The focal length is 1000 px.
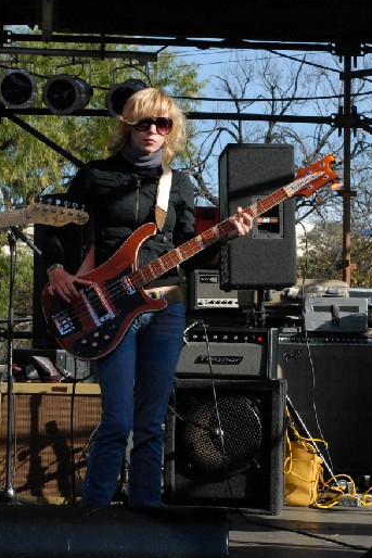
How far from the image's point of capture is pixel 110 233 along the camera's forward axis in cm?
381

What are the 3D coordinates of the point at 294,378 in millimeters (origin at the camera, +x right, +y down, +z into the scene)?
(647, 592, 5956)

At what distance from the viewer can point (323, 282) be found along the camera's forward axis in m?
6.47

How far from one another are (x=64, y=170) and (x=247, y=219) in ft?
76.8

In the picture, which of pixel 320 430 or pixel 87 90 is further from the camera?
pixel 87 90

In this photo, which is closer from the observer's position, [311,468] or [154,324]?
[154,324]

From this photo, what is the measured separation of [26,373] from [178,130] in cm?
232

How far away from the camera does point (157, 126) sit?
12.5 feet

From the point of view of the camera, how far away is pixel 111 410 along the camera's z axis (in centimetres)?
363

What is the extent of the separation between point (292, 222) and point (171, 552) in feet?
9.07

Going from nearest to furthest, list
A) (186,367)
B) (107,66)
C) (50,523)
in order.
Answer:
(50,523) < (186,367) < (107,66)

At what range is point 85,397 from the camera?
545 centimetres

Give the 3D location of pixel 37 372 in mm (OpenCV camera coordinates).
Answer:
(-842, 532, 5676)

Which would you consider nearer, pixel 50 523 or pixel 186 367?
pixel 50 523

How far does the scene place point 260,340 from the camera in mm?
5150

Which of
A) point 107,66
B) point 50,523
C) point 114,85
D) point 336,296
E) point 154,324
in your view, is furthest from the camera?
point 107,66

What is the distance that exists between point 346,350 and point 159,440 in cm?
242

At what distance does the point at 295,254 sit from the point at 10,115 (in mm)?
4059

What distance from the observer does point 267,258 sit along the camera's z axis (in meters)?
5.20

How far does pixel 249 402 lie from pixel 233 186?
1110 mm

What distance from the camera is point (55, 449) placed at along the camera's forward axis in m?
5.40

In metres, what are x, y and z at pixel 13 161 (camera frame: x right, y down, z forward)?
(-4.07, -2.77, 23.61)

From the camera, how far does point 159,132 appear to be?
12.5ft
